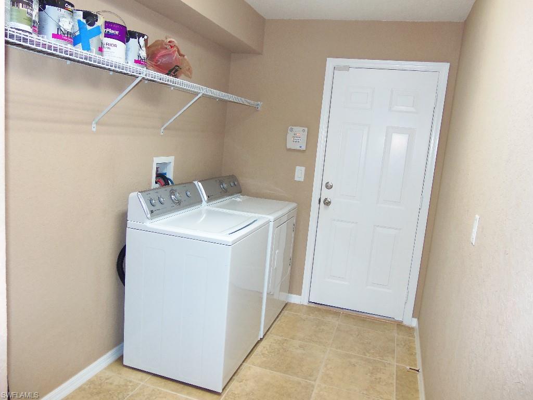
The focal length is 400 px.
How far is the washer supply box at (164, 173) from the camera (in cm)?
286.3
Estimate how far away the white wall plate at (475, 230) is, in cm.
159.2
